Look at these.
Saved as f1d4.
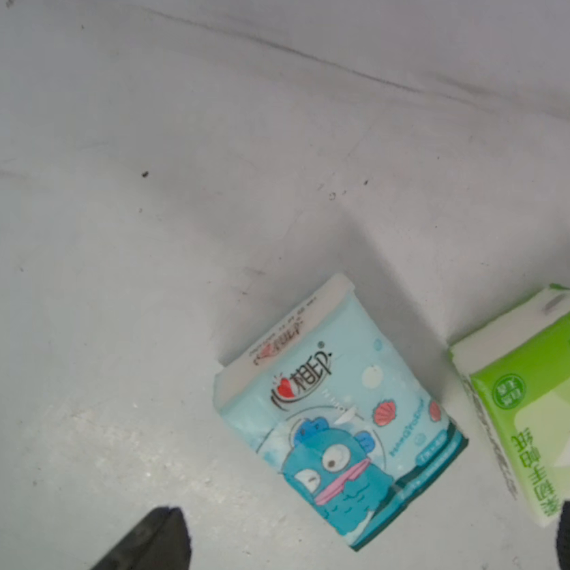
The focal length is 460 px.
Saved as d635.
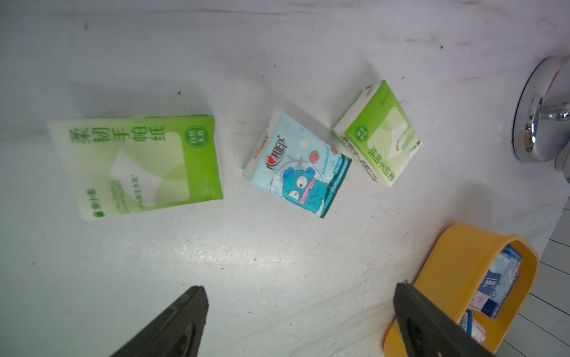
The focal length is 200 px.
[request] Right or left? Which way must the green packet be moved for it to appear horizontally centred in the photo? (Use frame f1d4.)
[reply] left
